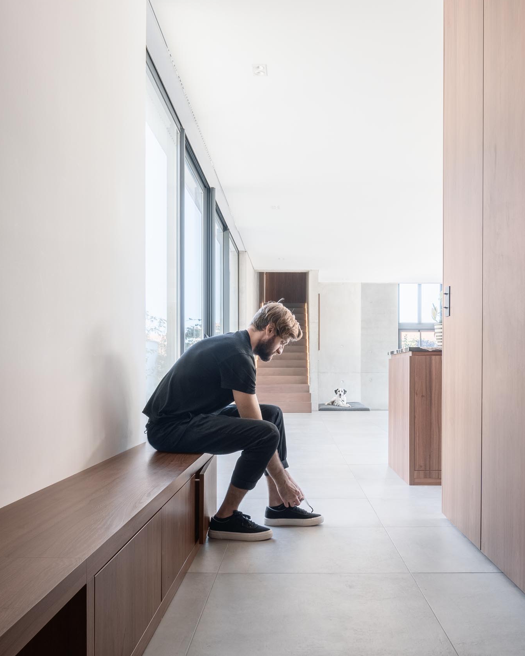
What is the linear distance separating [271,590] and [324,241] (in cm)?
781

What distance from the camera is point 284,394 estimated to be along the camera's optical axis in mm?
11558

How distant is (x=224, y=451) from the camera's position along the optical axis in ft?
9.08

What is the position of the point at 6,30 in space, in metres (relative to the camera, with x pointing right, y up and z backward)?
(-0.68, 0.79, -1.74)

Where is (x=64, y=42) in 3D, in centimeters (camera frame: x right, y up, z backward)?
(-66, 95, -217)

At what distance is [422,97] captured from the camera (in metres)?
4.51

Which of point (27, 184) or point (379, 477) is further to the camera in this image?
point (379, 477)

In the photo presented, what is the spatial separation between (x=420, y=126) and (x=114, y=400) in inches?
140

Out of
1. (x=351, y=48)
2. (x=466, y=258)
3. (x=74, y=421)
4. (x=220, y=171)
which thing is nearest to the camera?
(x=74, y=421)

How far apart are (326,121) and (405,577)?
373 centimetres

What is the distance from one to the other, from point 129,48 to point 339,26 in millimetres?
1287

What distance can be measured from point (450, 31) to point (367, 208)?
440 cm

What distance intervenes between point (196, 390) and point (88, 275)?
0.70 m

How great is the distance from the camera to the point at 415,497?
3687mm

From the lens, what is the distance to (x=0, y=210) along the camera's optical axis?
1.70 metres

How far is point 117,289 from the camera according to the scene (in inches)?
108

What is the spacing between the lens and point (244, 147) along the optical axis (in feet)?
18.5

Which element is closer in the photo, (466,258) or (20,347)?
(20,347)

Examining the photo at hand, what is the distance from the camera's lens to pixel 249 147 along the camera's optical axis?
18.5ft

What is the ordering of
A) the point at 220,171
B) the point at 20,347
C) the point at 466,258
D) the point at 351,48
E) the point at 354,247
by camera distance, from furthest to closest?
the point at 354,247
the point at 220,171
the point at 351,48
the point at 466,258
the point at 20,347

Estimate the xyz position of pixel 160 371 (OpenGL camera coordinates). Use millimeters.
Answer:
(-664, -290, -4200)

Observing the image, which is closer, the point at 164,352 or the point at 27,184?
the point at 27,184

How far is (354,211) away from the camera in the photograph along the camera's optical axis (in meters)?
7.71
